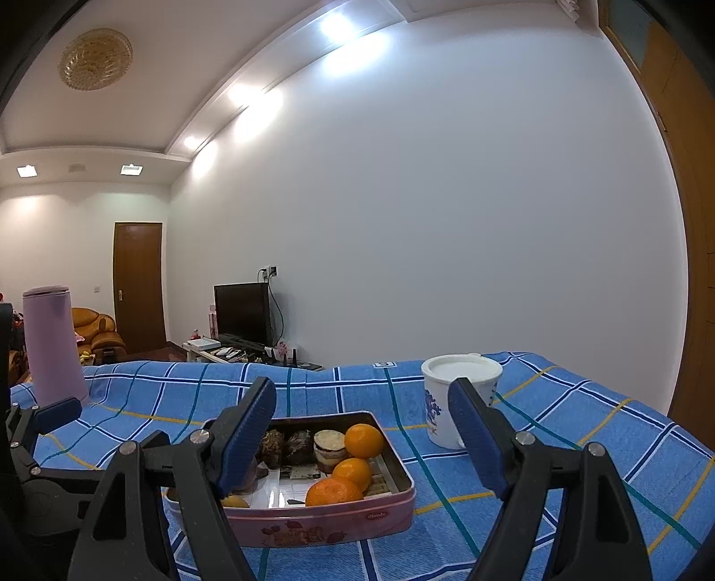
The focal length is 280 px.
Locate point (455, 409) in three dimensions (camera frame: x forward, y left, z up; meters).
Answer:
(0.108, -0.041, -0.044)

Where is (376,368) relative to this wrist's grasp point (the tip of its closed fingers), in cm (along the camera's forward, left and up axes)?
(30.0, -2.4, -6.0)

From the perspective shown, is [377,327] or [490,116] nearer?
[490,116]

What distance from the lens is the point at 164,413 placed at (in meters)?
0.33

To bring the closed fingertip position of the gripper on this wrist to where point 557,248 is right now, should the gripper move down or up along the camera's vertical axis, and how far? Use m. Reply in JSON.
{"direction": "up", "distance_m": 0.282}

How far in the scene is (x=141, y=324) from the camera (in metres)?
3.34

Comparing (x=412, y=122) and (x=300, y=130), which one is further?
(x=300, y=130)

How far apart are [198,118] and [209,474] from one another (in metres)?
3.48

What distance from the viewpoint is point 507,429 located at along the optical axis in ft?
0.26

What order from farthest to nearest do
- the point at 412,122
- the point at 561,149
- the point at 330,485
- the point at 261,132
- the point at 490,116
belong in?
the point at 261,132
the point at 412,122
the point at 490,116
the point at 561,149
the point at 330,485

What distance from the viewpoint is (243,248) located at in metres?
2.16

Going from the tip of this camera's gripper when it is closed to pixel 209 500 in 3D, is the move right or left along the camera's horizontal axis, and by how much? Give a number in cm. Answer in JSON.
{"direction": "left", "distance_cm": 3.9}

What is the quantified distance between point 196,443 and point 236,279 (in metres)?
2.43

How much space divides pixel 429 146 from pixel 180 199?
144.65 inches

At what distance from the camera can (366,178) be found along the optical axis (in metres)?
1.42

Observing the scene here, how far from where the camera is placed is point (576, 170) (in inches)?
30.94

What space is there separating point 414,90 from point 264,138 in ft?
4.55

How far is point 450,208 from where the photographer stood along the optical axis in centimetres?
117.3

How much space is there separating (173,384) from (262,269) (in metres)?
1.72

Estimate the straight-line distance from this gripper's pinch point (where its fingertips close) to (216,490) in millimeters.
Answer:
84

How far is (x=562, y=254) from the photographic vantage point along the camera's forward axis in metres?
0.89

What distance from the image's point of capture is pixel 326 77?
1.52 m

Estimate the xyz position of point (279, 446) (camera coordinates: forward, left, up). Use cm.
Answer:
(25.1, 8.5, -14.4)

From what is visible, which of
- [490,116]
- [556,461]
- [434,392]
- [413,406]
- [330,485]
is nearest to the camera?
[556,461]

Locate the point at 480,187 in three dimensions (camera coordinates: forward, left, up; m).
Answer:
(1.072, -0.539, 0.545)

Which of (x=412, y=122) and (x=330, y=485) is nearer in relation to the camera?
(x=330, y=485)

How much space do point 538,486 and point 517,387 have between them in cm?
35.6
